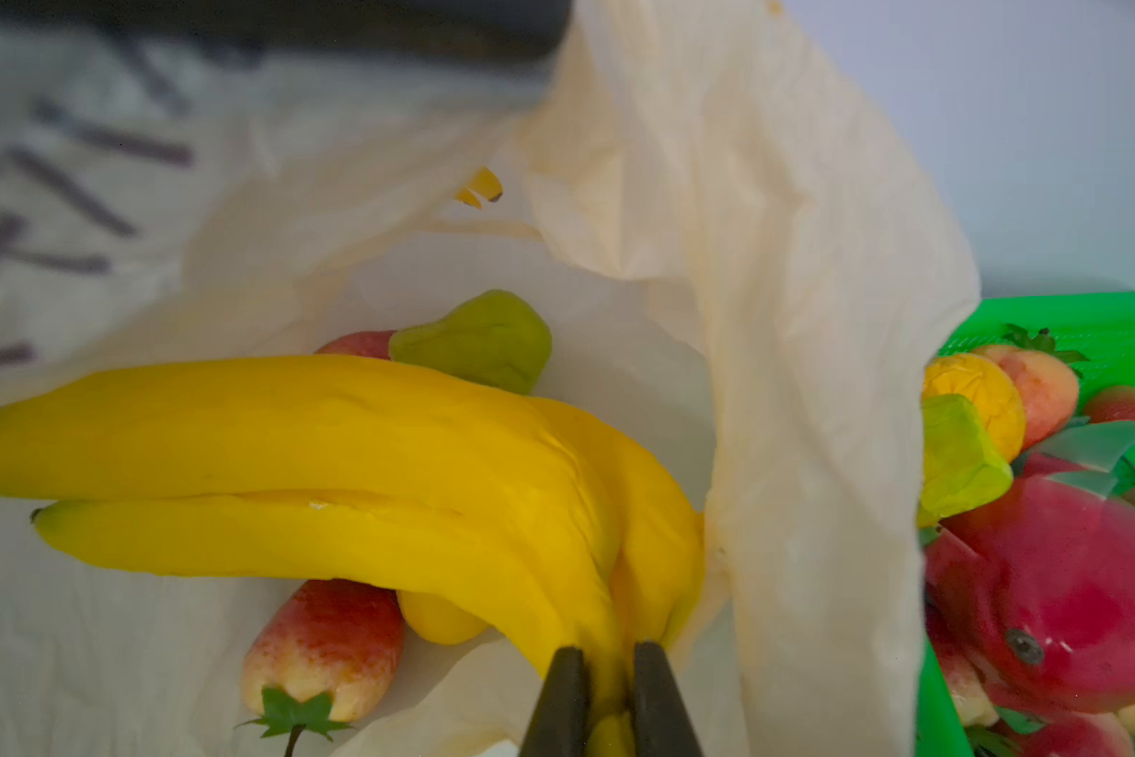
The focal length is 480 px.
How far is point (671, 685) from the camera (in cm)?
7.9
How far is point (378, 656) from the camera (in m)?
0.212
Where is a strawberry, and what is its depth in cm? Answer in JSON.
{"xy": [324, 649], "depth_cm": 20.2}
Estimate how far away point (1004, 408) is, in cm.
23.1
